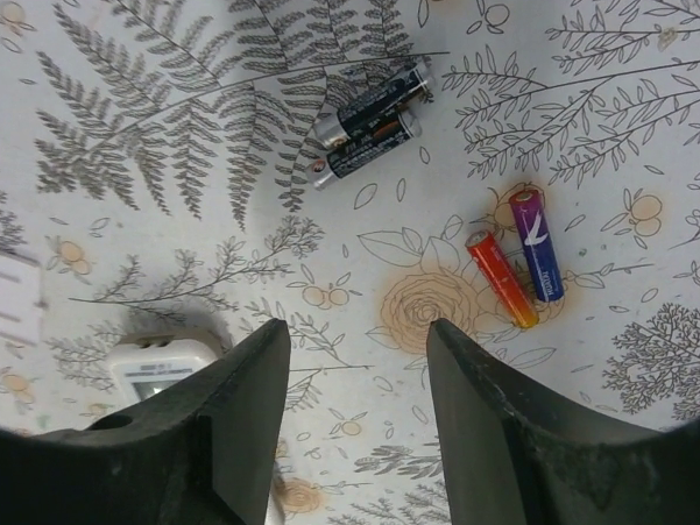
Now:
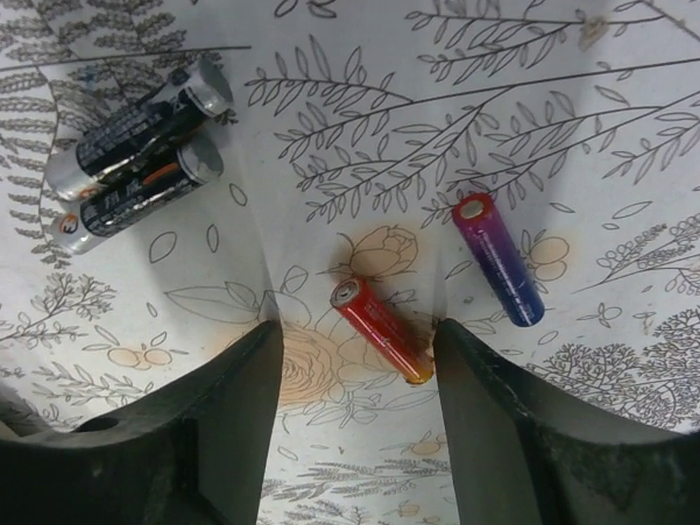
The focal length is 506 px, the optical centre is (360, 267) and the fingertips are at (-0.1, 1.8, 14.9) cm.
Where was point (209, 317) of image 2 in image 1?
[384, 259]
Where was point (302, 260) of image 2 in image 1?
[460, 210]
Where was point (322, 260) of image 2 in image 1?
[474, 210]
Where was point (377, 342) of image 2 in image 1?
[501, 293]
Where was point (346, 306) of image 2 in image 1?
[479, 256]
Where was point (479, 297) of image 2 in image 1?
[591, 250]
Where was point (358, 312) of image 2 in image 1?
[488, 262]
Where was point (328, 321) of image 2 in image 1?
[472, 268]
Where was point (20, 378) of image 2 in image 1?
[234, 312]
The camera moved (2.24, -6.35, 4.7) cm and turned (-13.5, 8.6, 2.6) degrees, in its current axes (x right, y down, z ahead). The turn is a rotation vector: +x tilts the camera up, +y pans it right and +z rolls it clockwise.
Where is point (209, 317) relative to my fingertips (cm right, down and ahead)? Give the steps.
Same point in image 1: (384, 259)
Lens distortion: small
With the camera's turn undone = (384, 259) rotated by (13.5, -8.6, -2.6) degrees = (304, 137)
Parallax in y = 137 - 317 = -180 px
Pixels from centre = 137 - 267 = -130 px
Depth = (focal length × move down - pixels from centre × move ahead) / parallax = (506 × (-6.35) - (-130) × 4.7) / (-180) = (-3213.1 - (-611)) / (-180) = -2602.1 / (-180) = 14.5 cm
Right of the camera = (x - centre x) × depth / focal length = (209 - 360) × 14.5 / 506 = -4.3 cm
Down from the camera = (y - centre y) × depth / focal length = (317 - 267) × 14.5 / 506 = 1.4 cm
Offset = (right, down, depth) - fingertips = (-4.3, 1.4, 14.5) - (-0.1, 1.8, 14.9) = (-4.2, -0.4, -0.4) cm
Is that point where the fingertips would close? maybe
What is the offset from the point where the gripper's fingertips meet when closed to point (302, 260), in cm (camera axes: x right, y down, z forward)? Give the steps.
Same point in image 1: (460, 210)
Lens distortion: small
With the camera's turn undone = (460, 210) rotated by (13.5, -8.6, -2.6) degrees = (380, 83)
Parallax in y = 83 - 260 = -177 px
Pixels from centre = 83 - 267 = -184 px
Depth = (focal length × move down - pixels from centre × move ahead) / parallax = (506 × (-6.35) - (-184) × 4.7) / (-177) = (-3213.1 - (-864.8)) / (-177) = -2348.3 / (-177) = 13.3 cm
Right of the camera = (x - centre x) × depth / focal length = (302 - 360) × 13.3 / 506 = -1.5 cm
Down from the camera = (y - centre y) × depth / focal length = (260 - 267) × 13.3 / 506 = -0.2 cm
Offset = (right, down, depth) - fingertips = (-1.5, -0.2, 13.3) - (-0.1, 1.8, 14.9) = (-1.4, -2.0, -1.6) cm
Is that point where the fingertips would close? no
